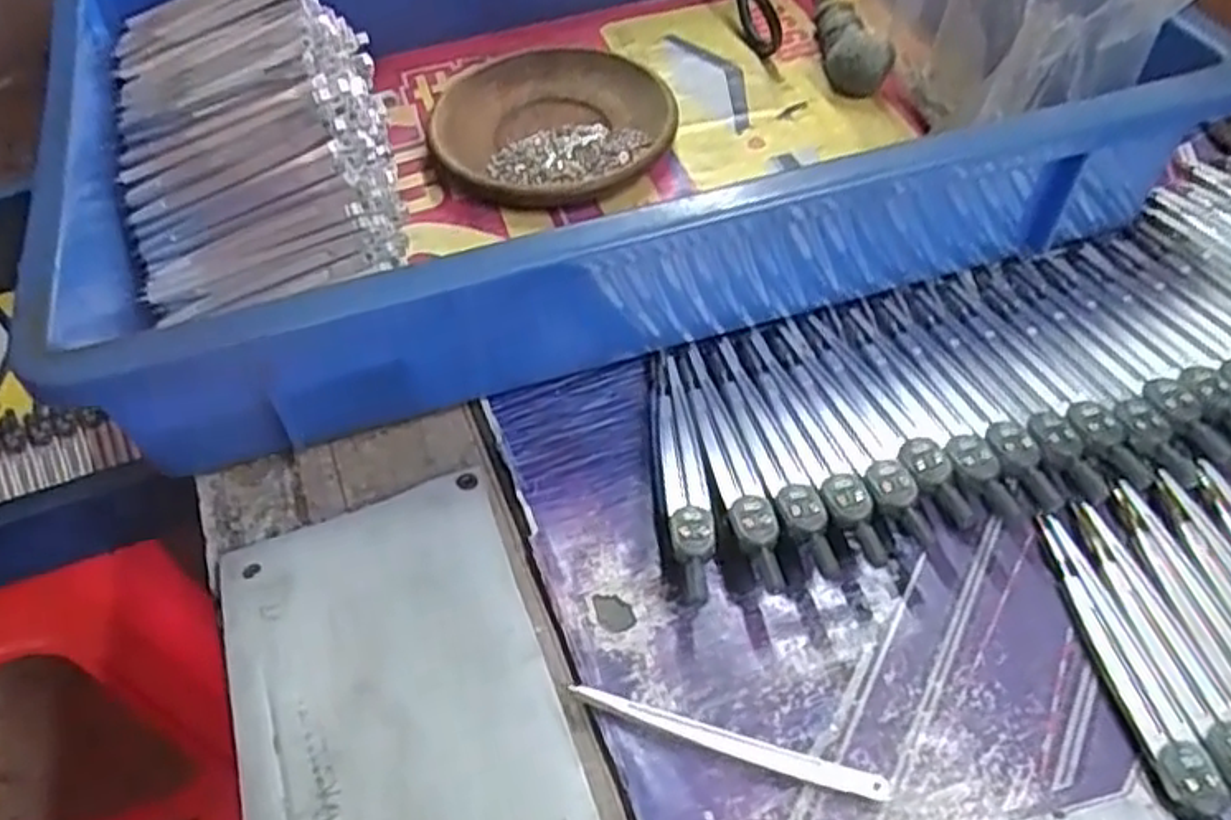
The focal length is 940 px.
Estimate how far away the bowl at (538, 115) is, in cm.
45.1
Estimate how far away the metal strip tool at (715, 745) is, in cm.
27.3
